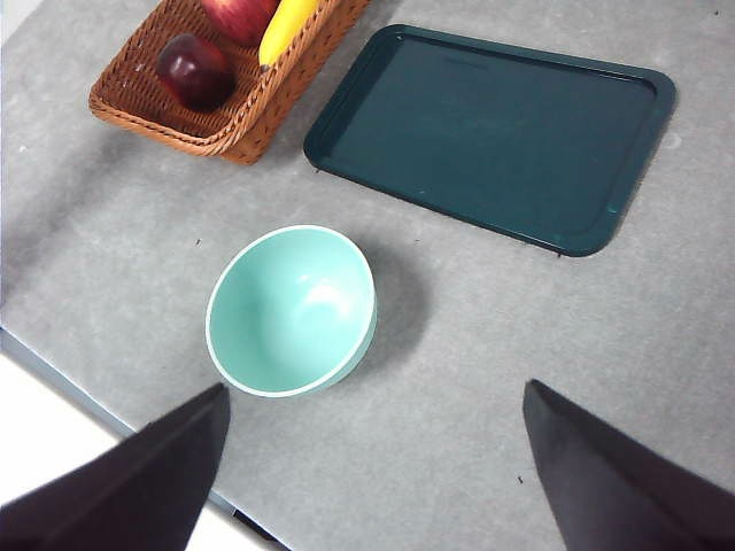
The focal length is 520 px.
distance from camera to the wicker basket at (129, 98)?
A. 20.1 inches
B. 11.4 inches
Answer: A
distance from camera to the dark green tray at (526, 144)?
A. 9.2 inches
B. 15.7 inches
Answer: B
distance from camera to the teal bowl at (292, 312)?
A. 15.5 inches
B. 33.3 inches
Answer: A
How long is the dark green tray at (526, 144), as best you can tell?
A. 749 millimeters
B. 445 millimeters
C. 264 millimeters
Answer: C
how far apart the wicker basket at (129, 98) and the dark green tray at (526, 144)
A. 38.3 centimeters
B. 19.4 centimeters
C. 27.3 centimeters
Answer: A
